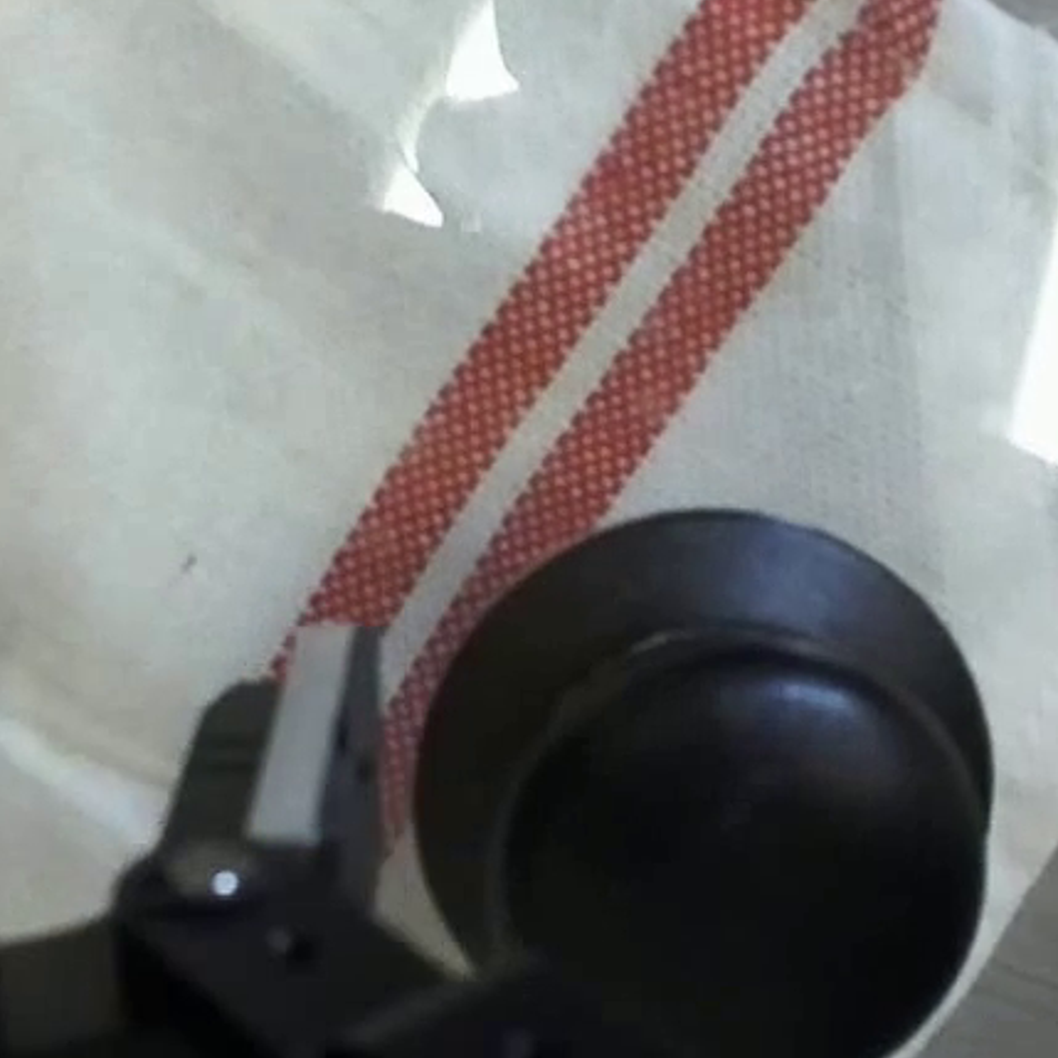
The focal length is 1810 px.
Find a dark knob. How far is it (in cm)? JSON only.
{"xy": [704, 800], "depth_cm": 16.2}
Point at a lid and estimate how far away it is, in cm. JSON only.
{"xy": [659, 60], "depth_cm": 20.3}
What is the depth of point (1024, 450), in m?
0.214
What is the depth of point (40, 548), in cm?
21.1
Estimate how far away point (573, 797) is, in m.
0.163
